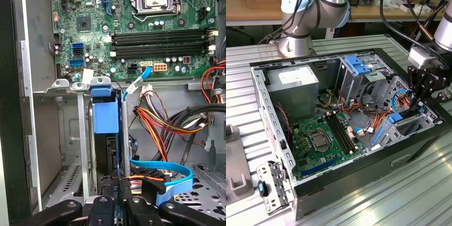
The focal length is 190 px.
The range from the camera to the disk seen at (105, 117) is 16.6 centimetres.
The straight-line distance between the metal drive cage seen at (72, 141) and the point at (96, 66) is 13.3 centimetres.
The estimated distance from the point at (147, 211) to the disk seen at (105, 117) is 8.4 centimetres.
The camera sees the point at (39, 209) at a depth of 16.1 centimetres.
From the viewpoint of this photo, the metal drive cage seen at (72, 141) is 32.6 centimetres away.
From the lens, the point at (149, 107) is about 29.4 centimetres away.
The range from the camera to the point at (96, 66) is 30.3 centimetres.
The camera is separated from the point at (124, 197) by 12.3 centimetres.
